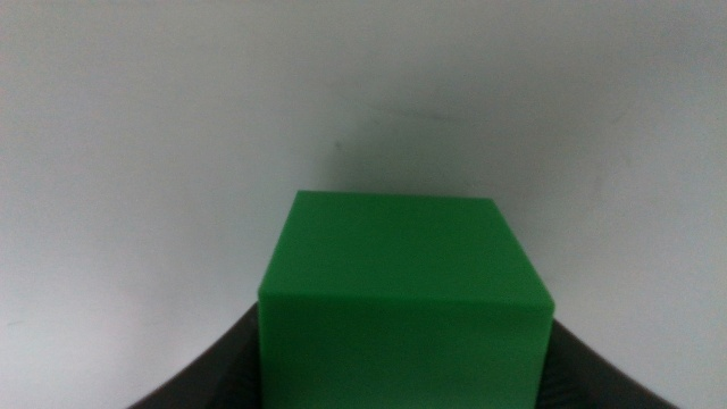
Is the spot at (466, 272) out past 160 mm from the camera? no
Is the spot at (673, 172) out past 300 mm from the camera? no
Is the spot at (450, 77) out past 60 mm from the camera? yes
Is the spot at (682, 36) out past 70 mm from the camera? yes
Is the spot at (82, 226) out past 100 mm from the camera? yes
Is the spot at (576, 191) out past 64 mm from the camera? yes
